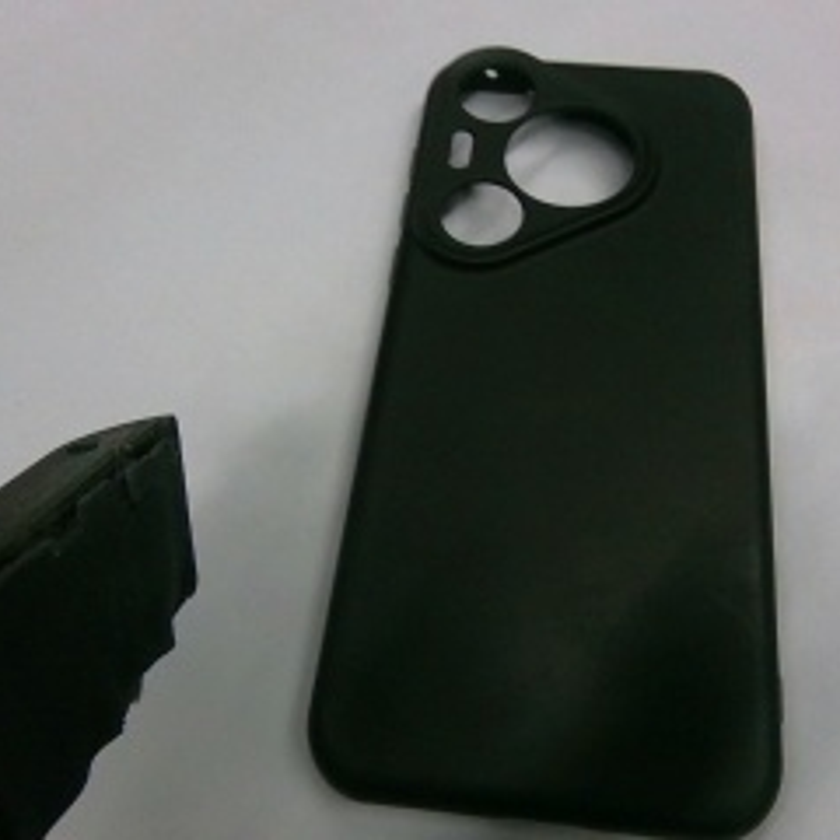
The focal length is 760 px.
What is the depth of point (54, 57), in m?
0.202
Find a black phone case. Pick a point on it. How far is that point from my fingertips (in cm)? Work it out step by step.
Where the fingertips would meet: at (558, 471), depth ≈ 11.4 cm
Black phone case: at (547, 687), depth ≈ 12.5 cm
Forward = object depth - fingertip depth = 12.5 - 11.4 = 1.1 cm
Right of the fingertips ≈ -0.1 cm
Down from the fingertips ≈ 3.6 cm
Total distance = sqrt(forward^2 + right^2 + down^2) = sqrt(1.1^2 + (-0.1)^2 + 3.6^2) = 3.8 cm
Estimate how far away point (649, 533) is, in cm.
13.5
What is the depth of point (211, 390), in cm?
16.0
